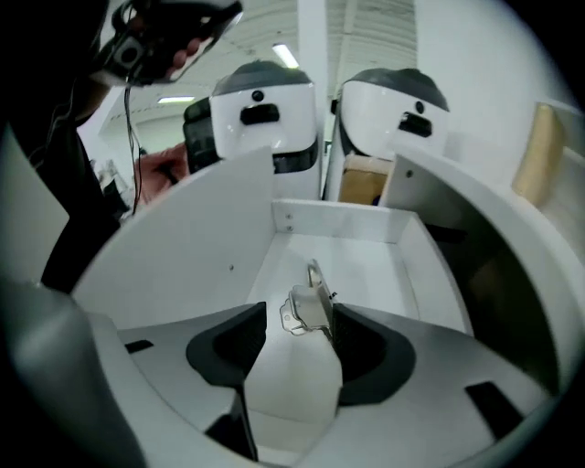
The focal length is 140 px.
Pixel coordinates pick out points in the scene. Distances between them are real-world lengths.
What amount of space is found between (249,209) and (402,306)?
0.32m

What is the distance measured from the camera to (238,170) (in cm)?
16.8

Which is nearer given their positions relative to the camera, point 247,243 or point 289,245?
point 247,243

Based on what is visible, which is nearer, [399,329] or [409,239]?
[399,329]

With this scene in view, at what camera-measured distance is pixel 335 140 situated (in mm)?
678

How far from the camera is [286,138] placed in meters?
0.55

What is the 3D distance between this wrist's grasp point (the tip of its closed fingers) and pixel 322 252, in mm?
193

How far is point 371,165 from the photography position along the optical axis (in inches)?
13.80

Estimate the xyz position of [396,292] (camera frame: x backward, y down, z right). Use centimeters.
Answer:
(-21.7, 10.9, 19.7)

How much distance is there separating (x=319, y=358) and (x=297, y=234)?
0.809ft

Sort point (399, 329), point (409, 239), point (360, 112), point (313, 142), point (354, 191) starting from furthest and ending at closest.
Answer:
1. point (313, 142)
2. point (360, 112)
3. point (354, 191)
4. point (409, 239)
5. point (399, 329)

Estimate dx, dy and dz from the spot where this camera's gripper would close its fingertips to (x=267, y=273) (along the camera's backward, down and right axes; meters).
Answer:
(-0.157, 0.023, -0.043)

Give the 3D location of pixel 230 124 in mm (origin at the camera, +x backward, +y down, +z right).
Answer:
(-475, -480, -270)

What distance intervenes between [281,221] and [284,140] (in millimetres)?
470

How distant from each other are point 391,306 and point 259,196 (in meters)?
0.31

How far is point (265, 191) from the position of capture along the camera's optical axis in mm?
255

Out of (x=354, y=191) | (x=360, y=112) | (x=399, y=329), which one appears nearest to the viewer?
(x=399, y=329)

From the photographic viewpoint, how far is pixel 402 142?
17.16 inches

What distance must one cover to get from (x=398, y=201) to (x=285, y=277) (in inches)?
11.03

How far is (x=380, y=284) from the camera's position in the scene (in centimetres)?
23.1

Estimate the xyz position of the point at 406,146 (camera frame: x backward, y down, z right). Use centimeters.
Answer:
(-44.3, -39.0, 49.8)

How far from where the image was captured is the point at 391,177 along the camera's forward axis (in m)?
0.22

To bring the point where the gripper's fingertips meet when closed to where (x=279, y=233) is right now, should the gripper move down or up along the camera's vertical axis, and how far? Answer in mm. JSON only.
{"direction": "up", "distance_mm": 57}

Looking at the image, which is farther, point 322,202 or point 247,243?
point 322,202

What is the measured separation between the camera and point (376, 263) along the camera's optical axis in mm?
261

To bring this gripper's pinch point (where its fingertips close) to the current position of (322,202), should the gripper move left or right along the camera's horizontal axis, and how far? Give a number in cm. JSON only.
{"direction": "right", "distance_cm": 6.7}

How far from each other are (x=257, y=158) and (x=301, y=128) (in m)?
0.50
